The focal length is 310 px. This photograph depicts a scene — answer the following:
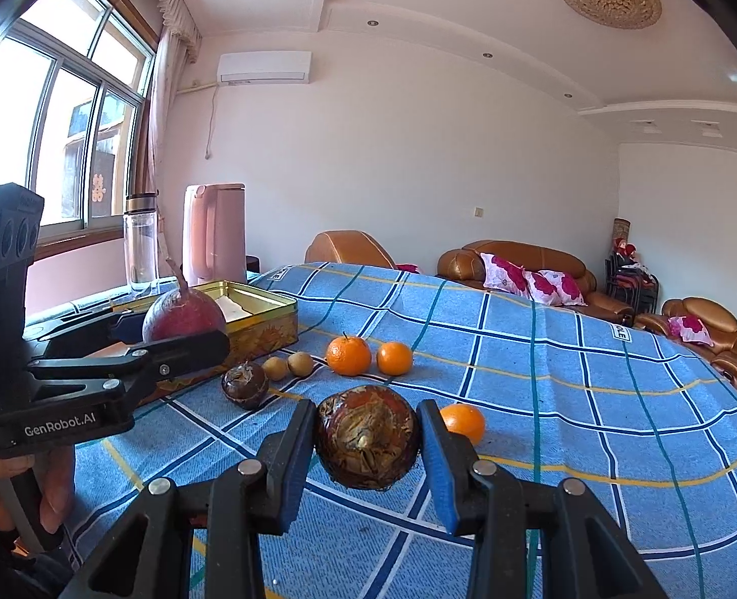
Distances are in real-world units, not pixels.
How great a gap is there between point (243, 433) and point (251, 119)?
2.724 m

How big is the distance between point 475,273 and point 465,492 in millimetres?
2608

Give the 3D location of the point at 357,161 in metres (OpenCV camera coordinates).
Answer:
(-0.094, -1.195, 2.502)

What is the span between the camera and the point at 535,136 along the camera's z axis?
9.095 feet

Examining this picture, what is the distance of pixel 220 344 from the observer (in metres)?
0.140

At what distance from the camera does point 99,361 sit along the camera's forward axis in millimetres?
89

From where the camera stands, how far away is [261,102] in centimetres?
215.7

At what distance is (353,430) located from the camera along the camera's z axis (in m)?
0.096

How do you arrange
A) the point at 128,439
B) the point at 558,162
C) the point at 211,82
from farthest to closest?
the point at 558,162, the point at 211,82, the point at 128,439

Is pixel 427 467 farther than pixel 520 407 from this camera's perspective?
No

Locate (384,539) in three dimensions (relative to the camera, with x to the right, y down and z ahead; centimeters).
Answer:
(1.0, 13.1, 13.3)

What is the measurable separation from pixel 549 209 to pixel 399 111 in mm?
1985

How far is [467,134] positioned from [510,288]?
1576mm

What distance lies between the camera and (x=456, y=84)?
2.459 metres

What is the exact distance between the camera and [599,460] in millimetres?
179

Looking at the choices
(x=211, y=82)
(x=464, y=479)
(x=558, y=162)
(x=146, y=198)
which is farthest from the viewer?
(x=558, y=162)

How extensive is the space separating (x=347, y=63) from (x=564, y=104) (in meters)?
2.691

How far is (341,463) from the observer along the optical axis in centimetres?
9.2

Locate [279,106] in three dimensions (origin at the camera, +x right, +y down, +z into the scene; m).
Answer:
(-0.739, -1.671, 2.207)

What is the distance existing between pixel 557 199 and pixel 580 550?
3.885 metres

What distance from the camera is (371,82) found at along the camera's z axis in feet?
7.569

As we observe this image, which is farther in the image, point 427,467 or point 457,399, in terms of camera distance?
point 457,399

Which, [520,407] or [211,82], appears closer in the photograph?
[520,407]
